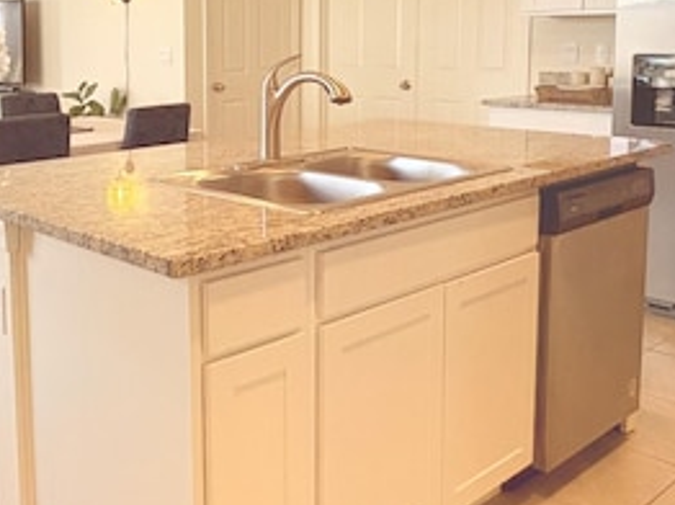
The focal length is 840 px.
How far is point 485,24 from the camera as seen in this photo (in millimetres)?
5156

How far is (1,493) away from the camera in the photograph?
198 cm

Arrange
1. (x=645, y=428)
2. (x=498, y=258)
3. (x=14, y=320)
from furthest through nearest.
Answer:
(x=645, y=428) → (x=498, y=258) → (x=14, y=320)

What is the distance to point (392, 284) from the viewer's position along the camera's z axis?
1867 mm

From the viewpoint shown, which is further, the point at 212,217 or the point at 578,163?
the point at 578,163

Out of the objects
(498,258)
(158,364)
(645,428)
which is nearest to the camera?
(158,364)

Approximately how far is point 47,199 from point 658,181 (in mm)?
2955

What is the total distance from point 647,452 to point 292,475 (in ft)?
5.06

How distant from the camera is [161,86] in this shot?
563 cm

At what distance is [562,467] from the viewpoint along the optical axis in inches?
108

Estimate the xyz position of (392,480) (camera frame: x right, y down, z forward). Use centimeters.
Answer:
(10, 49, 201)

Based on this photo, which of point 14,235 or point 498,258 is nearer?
point 14,235

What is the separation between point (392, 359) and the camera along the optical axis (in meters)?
1.91

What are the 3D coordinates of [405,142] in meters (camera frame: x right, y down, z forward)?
(0.20, -0.35, 2.70)

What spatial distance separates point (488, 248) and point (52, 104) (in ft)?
11.2

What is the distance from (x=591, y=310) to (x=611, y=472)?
0.50m

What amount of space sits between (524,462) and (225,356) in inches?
48.7

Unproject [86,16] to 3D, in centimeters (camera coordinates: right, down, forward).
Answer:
(-191, -180, 604)

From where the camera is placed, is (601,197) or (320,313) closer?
(320,313)

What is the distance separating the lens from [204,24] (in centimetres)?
542

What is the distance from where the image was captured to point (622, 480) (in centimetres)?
271

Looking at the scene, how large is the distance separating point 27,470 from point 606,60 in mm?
3797

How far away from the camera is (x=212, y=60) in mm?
5525
